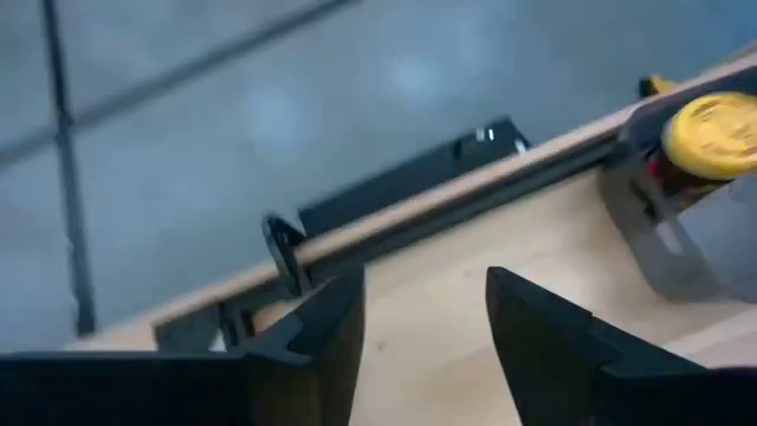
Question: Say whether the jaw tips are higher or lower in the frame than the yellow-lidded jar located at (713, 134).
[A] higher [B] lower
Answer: B

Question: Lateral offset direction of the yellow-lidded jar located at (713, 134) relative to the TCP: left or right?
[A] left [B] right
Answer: B

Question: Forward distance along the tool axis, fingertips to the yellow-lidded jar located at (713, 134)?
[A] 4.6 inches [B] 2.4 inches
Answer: A

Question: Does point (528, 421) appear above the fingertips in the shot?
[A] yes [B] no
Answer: B

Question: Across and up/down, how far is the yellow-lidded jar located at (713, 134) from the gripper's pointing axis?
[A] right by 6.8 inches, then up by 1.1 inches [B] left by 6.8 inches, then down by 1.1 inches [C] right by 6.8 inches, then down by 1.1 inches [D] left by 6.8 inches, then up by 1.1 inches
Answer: A

